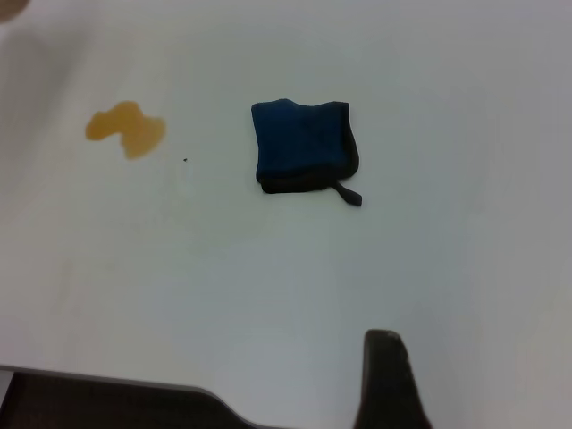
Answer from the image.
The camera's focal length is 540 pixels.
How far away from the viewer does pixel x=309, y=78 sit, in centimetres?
Roughly 65.4 centimetres.

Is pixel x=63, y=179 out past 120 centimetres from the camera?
Nope.

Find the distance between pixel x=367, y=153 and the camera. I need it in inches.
Its depth is about 23.2 inches.

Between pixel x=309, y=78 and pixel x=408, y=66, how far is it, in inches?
Around 4.7 inches.

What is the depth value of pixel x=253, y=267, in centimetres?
It's 52.2 centimetres away.

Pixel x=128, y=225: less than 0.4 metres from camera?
Nope.

